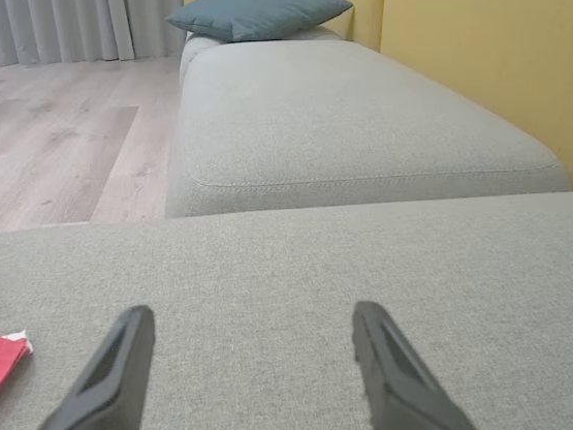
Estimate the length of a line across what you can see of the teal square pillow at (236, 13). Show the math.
True size ≈ 64.6 cm
Edges: (168, 18), (351, 6)
Apparent size = √((351 - 168)² + (18 - 6)²) = 183 px
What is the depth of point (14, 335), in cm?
31.7
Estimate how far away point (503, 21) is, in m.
0.893
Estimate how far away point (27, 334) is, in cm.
33.3
